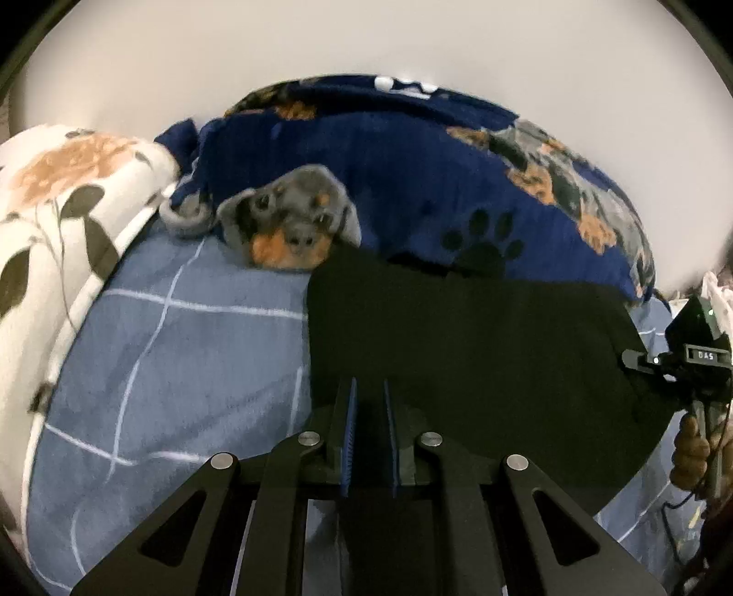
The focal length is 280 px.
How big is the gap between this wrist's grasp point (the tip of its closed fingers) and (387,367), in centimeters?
3.5

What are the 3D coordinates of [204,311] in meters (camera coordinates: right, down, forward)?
(-0.123, 0.001, 0.187)

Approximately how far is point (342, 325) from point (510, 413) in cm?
12.4

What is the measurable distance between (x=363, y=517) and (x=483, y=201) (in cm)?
23.8

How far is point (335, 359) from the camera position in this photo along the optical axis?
0.544ft

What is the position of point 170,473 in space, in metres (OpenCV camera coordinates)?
(-0.105, 0.087, 0.104)

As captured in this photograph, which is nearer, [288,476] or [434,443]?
[288,476]

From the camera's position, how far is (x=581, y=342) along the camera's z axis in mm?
193

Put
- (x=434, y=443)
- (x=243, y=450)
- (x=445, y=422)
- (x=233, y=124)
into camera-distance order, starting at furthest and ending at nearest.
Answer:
1. (x=233, y=124)
2. (x=445, y=422)
3. (x=243, y=450)
4. (x=434, y=443)

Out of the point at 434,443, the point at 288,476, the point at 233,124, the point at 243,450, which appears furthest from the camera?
the point at 233,124

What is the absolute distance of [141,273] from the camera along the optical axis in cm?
18.8

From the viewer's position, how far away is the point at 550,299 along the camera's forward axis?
0.222 metres

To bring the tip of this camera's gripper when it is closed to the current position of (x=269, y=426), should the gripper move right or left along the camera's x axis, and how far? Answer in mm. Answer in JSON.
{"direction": "left", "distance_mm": 53}

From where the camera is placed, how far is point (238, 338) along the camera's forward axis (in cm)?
18.0

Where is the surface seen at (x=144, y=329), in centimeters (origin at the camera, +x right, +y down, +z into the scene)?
(-16.5, 1.4, 16.1)

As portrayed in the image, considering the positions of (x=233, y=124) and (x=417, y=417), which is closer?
(x=417, y=417)

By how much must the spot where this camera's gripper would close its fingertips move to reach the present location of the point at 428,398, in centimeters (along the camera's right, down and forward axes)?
(3.5, 1.6, 2.4)

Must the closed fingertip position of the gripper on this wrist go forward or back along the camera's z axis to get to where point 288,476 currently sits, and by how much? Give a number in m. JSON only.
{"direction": "back", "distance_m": 0.068}

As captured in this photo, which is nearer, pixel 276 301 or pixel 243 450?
pixel 243 450

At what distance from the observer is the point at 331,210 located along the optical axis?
0.203 meters

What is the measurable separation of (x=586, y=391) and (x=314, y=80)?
0.412 metres

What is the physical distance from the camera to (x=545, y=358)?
186 millimetres

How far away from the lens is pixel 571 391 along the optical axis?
0.544ft

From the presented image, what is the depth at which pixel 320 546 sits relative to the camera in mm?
102

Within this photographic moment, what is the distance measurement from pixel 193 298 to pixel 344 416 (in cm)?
16.5

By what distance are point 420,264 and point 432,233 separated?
0.029 meters

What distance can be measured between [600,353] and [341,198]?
25.5 cm
